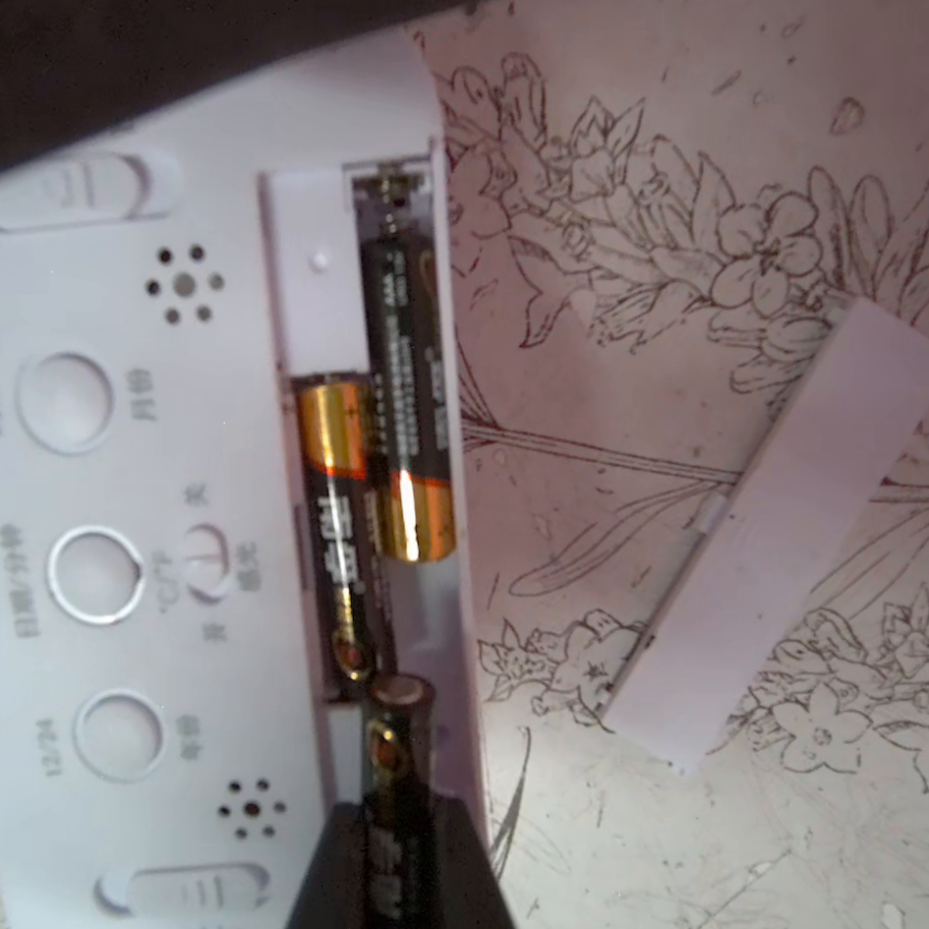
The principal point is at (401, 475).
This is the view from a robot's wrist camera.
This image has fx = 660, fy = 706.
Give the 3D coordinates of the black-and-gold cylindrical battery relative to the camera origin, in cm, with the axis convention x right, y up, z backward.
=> (0.0, -4.3, -8.9)
